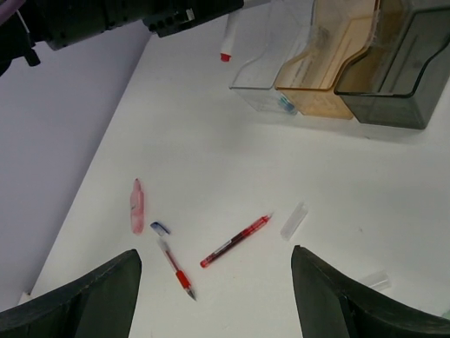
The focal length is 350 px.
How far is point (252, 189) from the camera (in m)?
0.456
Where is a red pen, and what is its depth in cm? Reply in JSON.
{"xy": [263, 221], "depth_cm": 42.0}
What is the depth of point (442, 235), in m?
0.295
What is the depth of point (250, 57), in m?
0.558
